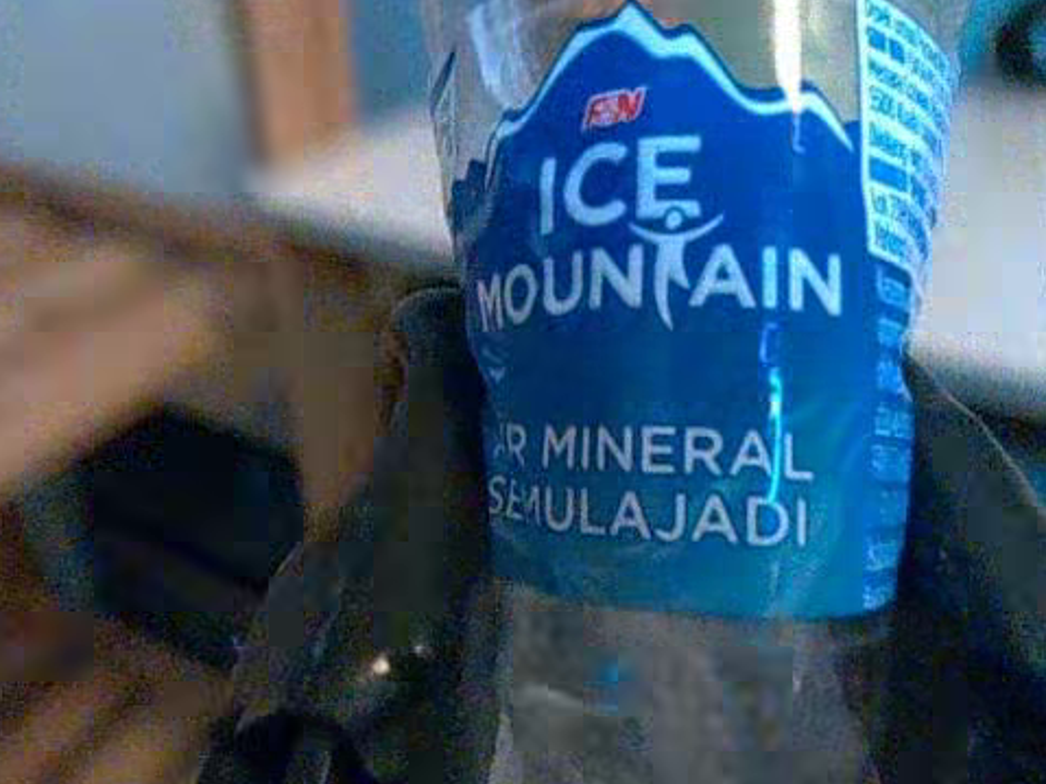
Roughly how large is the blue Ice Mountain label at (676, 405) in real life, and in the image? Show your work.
True size: about 3.9 cm
Endpoints: (665, 610), (697, 34)
Apparent size = sqrt((697 - 665)^2 + (610 - 34)^2) = 577 px
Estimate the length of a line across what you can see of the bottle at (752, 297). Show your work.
True size: about 3.4 cm
Endpoints: (468, 297), (918, 297)
Apparent size = 918 - 468 = 450 px
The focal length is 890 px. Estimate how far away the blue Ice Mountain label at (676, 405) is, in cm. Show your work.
Distance from the camera = focal length * true size / apparent size = 890 * 3.9 / 577 = 6.0 cm
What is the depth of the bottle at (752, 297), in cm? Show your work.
Distance from the camera = focal length * true size / apparent size = 890 * 3.4 / 450 = 6.7 cm
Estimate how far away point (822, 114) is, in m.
0.061
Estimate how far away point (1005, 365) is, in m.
0.309
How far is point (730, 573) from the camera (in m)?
0.058
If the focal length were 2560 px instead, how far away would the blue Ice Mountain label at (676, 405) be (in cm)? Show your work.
Distance from the camera = focal length * true size / apparent size = 2560 * 3.9 / 577 = 17.3 cm
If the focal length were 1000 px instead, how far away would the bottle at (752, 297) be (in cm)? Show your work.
Distance from the camera = focal length * true size / apparent size = 1000 * 3.4 / 450 = 7.6 cm
